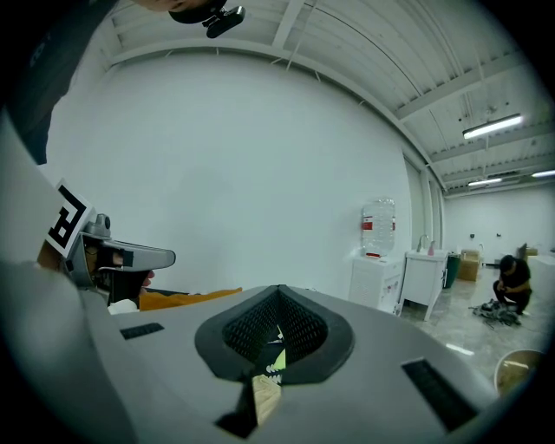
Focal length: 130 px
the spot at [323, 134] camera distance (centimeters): 92
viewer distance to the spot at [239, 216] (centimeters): 70
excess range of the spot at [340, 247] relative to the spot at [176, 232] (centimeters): 32
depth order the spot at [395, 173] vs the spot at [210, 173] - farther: spot at [395, 173]
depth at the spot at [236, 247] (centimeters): 68
